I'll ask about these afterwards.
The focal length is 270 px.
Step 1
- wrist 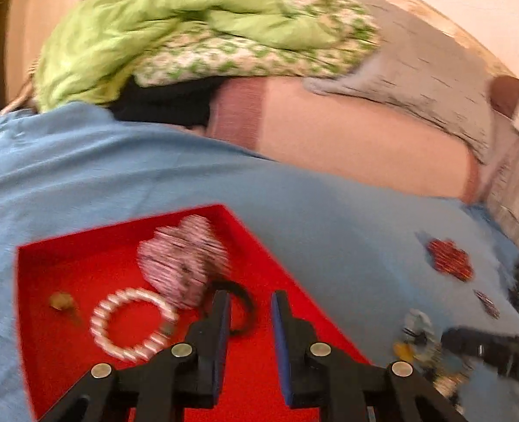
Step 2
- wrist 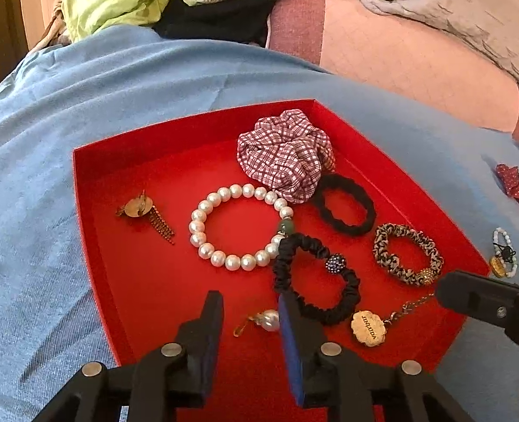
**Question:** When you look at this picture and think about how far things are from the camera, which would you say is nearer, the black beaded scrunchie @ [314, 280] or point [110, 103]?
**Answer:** The black beaded scrunchie @ [314, 280]

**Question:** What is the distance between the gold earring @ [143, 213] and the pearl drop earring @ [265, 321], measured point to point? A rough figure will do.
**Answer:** 0.10 metres

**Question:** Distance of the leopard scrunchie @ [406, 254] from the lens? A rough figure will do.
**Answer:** 0.18 metres

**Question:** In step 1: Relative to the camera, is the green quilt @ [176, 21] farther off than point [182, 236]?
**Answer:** Yes

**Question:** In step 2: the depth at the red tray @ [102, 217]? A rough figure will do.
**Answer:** 0.16 metres

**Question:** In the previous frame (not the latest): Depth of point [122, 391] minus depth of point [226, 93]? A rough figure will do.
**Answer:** -0.49 metres

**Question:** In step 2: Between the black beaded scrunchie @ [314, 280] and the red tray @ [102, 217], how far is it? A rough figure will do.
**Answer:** 0.15 metres

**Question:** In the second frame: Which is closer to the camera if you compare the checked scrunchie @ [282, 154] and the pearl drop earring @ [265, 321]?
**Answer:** The pearl drop earring

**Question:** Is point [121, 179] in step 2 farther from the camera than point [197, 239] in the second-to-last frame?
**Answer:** No

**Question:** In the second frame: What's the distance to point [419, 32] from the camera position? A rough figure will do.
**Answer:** 0.41 metres

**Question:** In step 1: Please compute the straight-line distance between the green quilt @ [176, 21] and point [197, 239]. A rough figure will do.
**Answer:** 0.54 metres

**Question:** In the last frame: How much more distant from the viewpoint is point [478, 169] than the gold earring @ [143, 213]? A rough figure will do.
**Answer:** 0.15 metres

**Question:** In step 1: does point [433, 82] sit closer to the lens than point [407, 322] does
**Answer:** No

